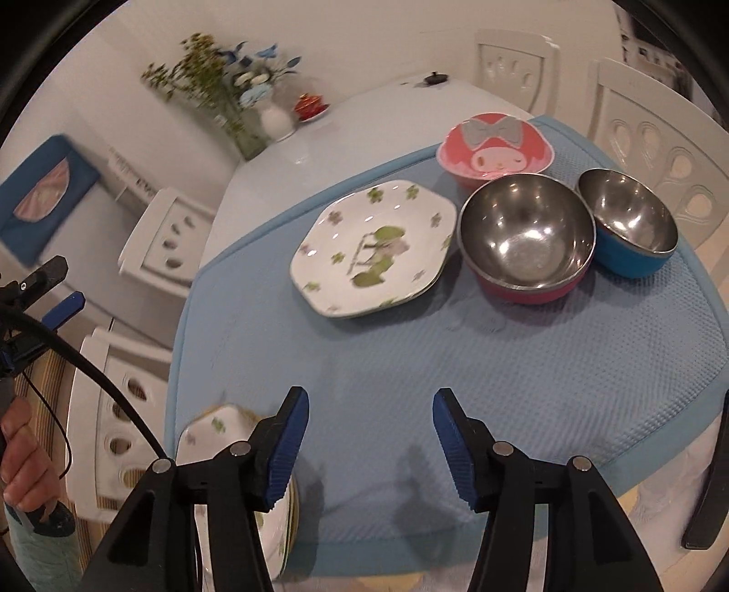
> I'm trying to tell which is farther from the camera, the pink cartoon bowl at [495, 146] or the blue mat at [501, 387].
pink cartoon bowl
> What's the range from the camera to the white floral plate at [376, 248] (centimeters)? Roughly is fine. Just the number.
33
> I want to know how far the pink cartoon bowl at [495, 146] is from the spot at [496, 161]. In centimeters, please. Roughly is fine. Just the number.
3
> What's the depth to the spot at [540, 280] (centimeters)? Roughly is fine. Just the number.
22
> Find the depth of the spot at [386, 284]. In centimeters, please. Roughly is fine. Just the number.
30
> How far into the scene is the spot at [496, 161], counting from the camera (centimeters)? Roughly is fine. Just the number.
29
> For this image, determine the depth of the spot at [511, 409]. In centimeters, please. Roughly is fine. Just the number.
20
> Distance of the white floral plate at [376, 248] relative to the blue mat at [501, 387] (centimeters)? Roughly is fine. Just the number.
21
